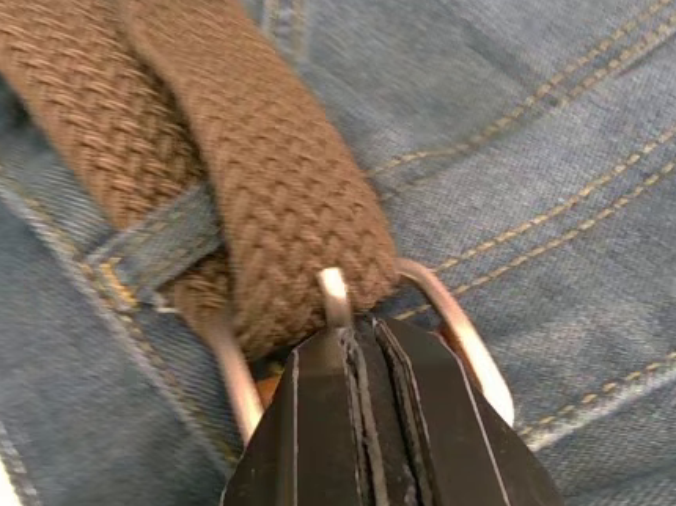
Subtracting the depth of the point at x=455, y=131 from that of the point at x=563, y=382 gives -36 millimeters.
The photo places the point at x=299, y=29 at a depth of 172 millimeters.
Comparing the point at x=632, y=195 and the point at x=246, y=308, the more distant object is the point at x=632, y=195.
